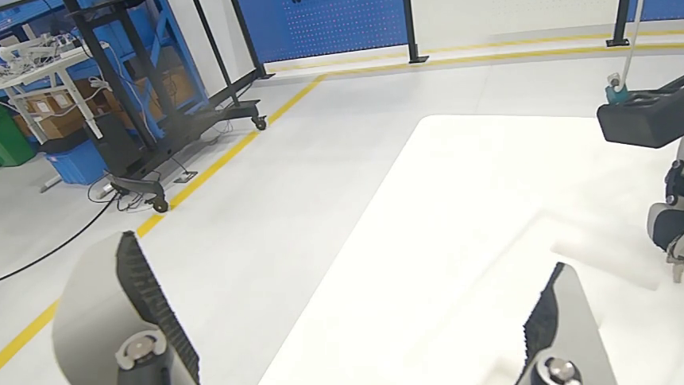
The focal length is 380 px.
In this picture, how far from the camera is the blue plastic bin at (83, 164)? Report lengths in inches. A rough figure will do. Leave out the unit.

95

